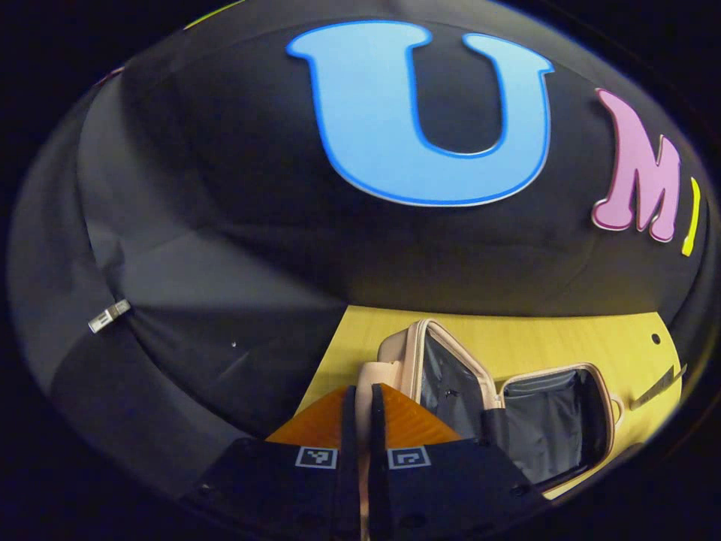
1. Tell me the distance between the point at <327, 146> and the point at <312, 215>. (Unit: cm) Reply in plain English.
11.8 centimetres or so.
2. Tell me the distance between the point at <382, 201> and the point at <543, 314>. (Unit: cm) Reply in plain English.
45.1 centimetres or so.
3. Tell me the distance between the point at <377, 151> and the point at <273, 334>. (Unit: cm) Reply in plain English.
43.4 centimetres or so.
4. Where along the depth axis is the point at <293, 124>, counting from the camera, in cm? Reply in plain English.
22.7 centimetres from the camera.
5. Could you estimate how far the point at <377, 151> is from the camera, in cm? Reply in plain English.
Roughly 23.6 centimetres from the viewpoint.
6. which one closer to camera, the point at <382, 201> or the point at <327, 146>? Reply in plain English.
The point at <327, 146> sits closer.
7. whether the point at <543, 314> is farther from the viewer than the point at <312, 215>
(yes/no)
yes
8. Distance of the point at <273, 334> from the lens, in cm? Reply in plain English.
47.6 centimetres.
